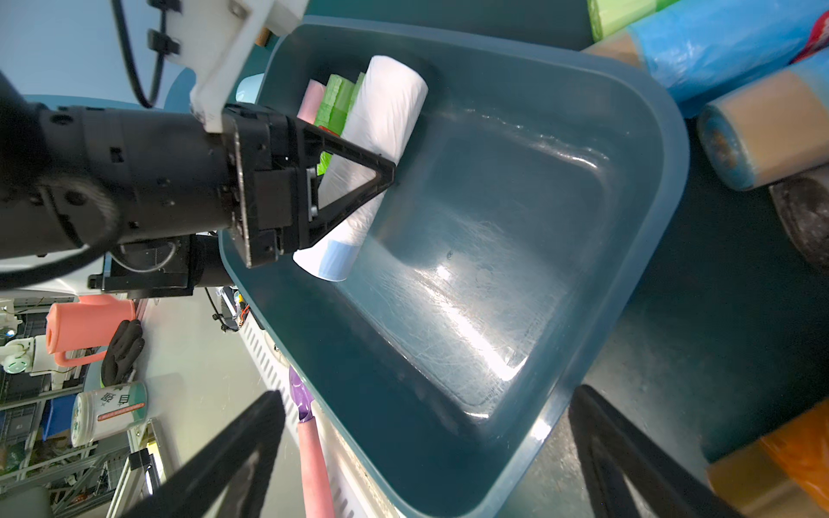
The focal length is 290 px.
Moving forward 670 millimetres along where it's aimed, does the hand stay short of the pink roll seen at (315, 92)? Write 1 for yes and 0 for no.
0

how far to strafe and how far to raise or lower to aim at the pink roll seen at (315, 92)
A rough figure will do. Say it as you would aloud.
Left one hundred ten millimetres, then up eighty-seven millimetres

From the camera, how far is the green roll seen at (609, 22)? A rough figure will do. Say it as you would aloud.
One hundred sixty-seven millimetres

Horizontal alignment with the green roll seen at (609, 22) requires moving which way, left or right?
Right

